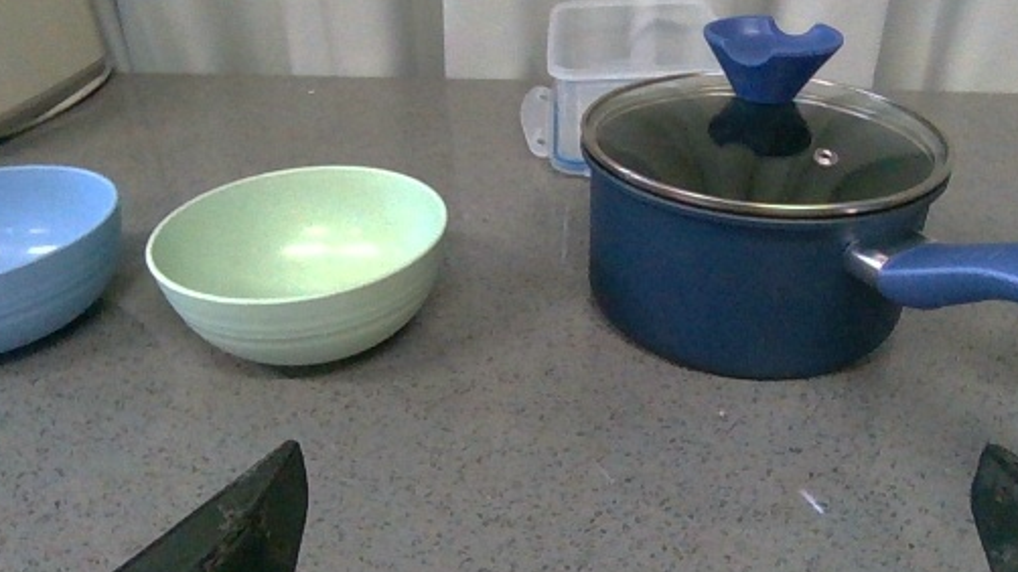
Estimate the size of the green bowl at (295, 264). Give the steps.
Actual size ≈ 12.5 cm
Edge pixels: (149, 265), (439, 265)
Size in the image = 439 - 149 = 290 px
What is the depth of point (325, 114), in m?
0.677
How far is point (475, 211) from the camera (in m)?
0.517
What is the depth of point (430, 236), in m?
0.397
